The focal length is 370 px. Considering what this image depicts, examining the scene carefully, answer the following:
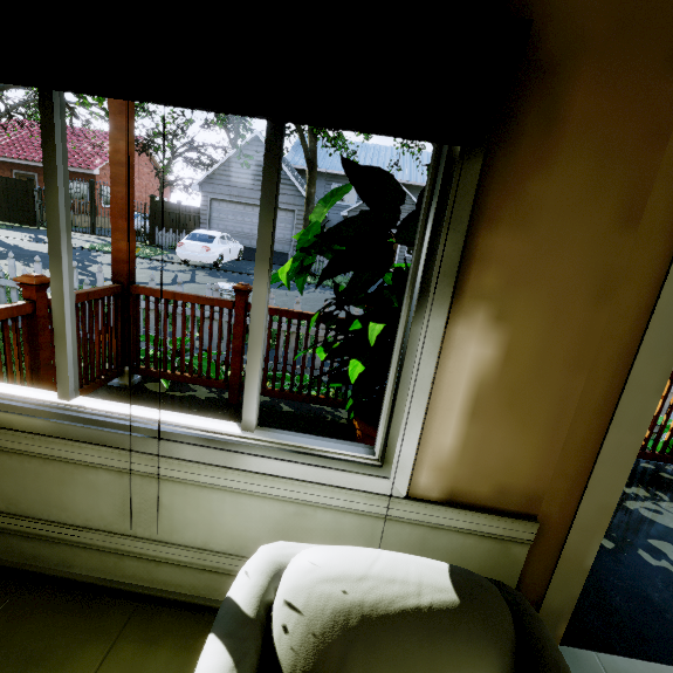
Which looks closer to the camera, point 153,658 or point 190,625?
point 153,658

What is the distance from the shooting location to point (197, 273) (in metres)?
14.5

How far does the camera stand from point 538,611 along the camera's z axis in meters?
1.49

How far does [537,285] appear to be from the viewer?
1185 mm

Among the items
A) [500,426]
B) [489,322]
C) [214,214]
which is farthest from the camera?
[214,214]

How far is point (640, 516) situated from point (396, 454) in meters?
2.49

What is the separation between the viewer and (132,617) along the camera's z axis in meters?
1.52

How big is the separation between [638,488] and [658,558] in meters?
0.88

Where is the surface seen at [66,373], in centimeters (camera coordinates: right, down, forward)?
(-104, 14, 144)

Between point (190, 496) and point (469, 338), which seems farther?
point (190, 496)

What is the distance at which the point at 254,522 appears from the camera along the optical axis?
1.48 metres

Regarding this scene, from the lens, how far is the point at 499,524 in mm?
1388

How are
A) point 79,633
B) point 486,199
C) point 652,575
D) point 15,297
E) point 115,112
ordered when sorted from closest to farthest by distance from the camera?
point 486,199, point 79,633, point 652,575, point 115,112, point 15,297

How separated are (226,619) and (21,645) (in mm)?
1157

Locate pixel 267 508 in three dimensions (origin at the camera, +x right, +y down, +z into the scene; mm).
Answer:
(-271, 675, 1461)

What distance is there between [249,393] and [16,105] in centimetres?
5951

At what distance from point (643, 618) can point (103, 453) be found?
8.68 feet

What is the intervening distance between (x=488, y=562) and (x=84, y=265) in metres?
14.8

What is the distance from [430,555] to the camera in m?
1.46

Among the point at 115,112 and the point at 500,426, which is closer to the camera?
the point at 500,426

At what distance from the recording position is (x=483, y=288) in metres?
1.20

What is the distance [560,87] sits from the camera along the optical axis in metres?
1.05

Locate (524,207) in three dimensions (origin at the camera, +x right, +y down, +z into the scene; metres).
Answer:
(0.57, -0.39, 1.13)
